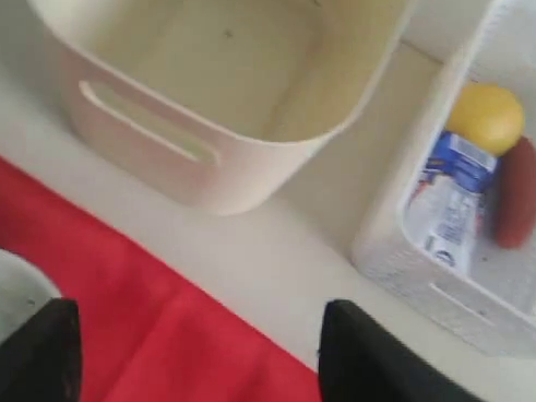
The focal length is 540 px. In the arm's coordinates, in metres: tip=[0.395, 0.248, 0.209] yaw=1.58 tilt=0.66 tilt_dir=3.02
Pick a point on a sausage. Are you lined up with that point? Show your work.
Sausage: at (517, 215)
Going straight down, the gripper lands at: (154, 349)
Error right in the image ≈ 0.254 m
Error up in the image ≈ 0.095 m
Image right, in the arm's axes = (cos(yaw), sin(yaw)) = (cos(1.58), sin(1.58)) = (-0.009, 1.000)
Image up, in the arm's axes = (-sin(yaw), cos(yaw)) = (-1.000, -0.009)
Move = error right × image right + error up × image up = 0.254 × (-0.009, 1.000) + 0.095 × (-1.000, -0.009) = (-0.097, 0.253) m
Goal = tip + move = (0.395, 0.248) + (-0.097, 0.253) = (0.298, 0.501) m
Distance to move = √((-0.097)² + 0.253²) = 0.271 m
Lined up (within 0.02 m)? 0.271 ≥ 0.02, so no
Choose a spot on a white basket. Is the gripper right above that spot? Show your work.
White basket: at (214, 64)
Going straight down, the gripper lands at: (154, 349)
Error right in the image ≈ 0.040 m
Error up in the image ≈ 0.212 m
Image right, in the arm's axes = (cos(yaw), sin(yaw)) = (cos(1.58), sin(1.58)) = (-0.009, 1.000)
Image up, in the arm's axes = (-sin(yaw), cos(yaw)) = (-1.000, -0.009)
Move = error right × image right + error up × image up = 0.040 × (-0.009, 1.000) + 0.212 × (-1.000, -0.009) = (-0.212, 0.038) m
Goal = tip + move = (0.395, 0.248) + (-0.212, 0.038) = (0.183, 0.286) m
Distance to move = √((-0.212)² + 0.038²) = 0.215 m
Lined up (within 0.02 m)? 0.215 ≥ 0.02, so no
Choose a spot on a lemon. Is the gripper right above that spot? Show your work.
Lemon: at (488, 117)
Going straight down, the gripper lands at: (154, 349)
Error right in the image ≈ 0.221 m
Error up in the image ≈ 0.156 m
Image right, in the arm's axes = (cos(yaw), sin(yaw)) = (cos(1.58), sin(1.58)) = (-0.009, 1.000)
Image up, in the arm's axes = (-sin(yaw), cos(yaw)) = (-1.000, -0.009)
Move = error right × image right + error up × image up = 0.221 × (-0.009, 1.000) + 0.156 × (-1.000, -0.009) = (-0.158, 0.220) m
Goal = tip + move = (0.395, 0.248) + (-0.158, 0.220) = (0.237, 0.468) m
Distance to move = √((-0.158)² + 0.220²) = 0.271 m
Lined up (within 0.02 m)? 0.271 ≥ 0.02, so no
